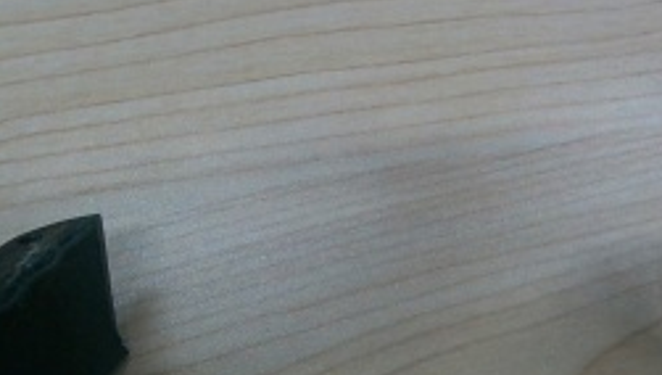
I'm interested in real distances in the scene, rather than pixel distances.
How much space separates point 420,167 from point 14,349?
74 millimetres

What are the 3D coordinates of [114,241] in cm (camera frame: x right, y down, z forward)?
(-3.9, 1.0, 10.3)

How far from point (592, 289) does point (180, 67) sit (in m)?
0.091

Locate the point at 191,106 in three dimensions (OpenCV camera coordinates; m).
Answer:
(-0.028, -0.016, 0.116)

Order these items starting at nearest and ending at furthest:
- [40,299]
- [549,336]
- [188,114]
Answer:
[40,299] < [549,336] < [188,114]

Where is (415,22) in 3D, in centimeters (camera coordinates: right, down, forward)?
(1.8, -3.6, 12.6)

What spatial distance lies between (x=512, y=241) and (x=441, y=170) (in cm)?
1.9

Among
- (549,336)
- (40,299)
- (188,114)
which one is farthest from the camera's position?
(188,114)

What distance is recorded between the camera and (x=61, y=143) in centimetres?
11.2

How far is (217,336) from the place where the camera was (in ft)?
0.310

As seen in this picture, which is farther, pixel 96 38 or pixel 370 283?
pixel 96 38

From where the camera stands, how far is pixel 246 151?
0.111 m

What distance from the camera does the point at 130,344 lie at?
94mm

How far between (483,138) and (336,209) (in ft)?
0.108

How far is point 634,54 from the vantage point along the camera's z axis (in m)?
0.122

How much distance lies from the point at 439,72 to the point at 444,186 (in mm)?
26

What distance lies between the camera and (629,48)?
12.2cm

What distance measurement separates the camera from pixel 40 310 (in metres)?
0.066

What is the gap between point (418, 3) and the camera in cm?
12.8

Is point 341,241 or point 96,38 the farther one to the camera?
point 96,38

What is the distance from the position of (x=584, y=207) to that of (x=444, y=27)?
0.049 m

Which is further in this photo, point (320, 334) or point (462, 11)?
point (462, 11)

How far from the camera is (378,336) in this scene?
3.72 inches
